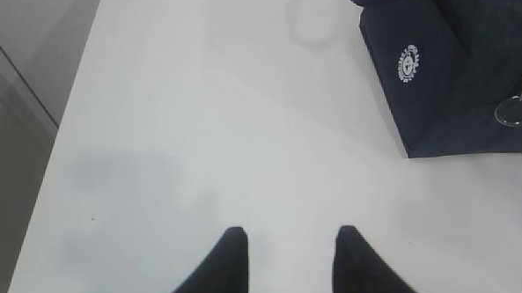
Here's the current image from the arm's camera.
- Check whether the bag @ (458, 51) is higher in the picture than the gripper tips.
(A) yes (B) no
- (A) yes
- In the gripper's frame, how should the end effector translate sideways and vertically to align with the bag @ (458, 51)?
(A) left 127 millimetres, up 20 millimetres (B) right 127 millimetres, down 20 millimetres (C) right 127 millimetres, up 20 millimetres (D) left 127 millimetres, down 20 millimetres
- (C) right 127 millimetres, up 20 millimetres
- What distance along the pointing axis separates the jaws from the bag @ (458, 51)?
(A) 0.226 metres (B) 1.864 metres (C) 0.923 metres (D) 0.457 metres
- (A) 0.226 metres
